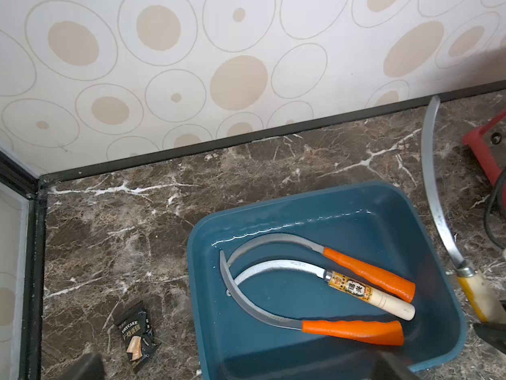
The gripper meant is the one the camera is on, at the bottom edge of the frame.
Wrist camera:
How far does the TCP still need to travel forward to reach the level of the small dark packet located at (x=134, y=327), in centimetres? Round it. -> 22
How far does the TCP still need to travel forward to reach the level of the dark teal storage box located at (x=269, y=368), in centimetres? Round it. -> 19
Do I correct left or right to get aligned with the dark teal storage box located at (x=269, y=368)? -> right
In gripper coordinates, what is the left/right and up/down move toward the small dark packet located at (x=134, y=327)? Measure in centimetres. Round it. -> left by 15 and down by 23
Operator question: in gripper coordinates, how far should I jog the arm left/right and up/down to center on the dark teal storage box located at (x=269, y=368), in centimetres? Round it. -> right by 5 and down by 28
